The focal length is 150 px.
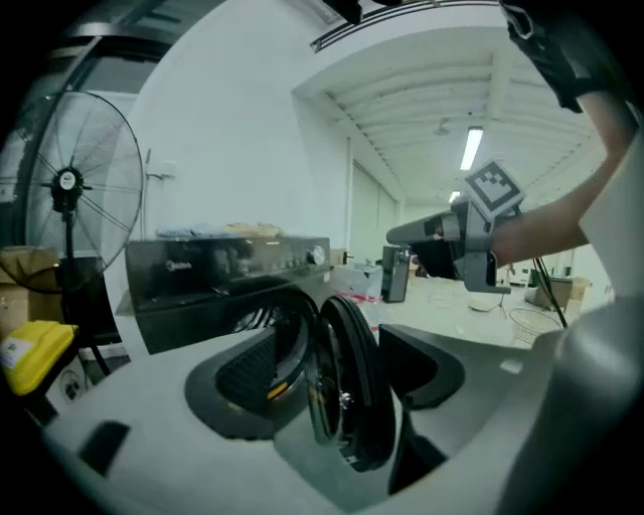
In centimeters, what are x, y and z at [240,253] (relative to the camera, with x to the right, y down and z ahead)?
(-18.7, -0.3, 31.1)

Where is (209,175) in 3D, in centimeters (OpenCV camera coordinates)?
(-74.7, -51.7, 77.6)

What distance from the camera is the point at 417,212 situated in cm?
500.3

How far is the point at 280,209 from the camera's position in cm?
125.7

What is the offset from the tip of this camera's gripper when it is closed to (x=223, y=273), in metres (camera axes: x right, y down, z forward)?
(-0.223, -0.015, 0.175)

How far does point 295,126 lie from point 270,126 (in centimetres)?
31.2

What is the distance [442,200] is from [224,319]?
6110 millimetres

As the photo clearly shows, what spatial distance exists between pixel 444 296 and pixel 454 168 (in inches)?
110.02

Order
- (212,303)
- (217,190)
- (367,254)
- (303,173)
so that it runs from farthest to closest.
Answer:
(367,254)
(303,173)
(217,190)
(212,303)

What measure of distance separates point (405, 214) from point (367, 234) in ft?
10.568

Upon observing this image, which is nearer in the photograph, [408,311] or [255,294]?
[255,294]

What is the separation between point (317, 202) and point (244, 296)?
4.822 ft

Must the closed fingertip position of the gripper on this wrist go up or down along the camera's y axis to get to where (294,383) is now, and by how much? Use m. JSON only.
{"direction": "down", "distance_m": 0.434}

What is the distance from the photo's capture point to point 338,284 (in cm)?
179.0

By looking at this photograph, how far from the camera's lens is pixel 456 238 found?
0.160m

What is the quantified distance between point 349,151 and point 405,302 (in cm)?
272.4

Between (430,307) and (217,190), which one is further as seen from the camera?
(430,307)

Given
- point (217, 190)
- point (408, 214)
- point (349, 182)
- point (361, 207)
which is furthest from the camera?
point (408, 214)

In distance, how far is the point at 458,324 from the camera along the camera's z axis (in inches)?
65.32

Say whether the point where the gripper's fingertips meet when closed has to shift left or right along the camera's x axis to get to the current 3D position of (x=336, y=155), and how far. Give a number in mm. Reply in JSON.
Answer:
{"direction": "right", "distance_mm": 140}

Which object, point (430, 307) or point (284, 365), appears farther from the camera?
point (430, 307)

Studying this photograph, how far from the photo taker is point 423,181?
3.497 meters

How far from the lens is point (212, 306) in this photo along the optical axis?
26.8 cm

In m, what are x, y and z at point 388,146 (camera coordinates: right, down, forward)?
(1.159, -1.993, 2.307)

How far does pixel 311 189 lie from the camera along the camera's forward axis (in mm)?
1524

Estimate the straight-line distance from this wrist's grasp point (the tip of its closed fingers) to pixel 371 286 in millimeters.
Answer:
1626

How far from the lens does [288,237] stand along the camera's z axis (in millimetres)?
417
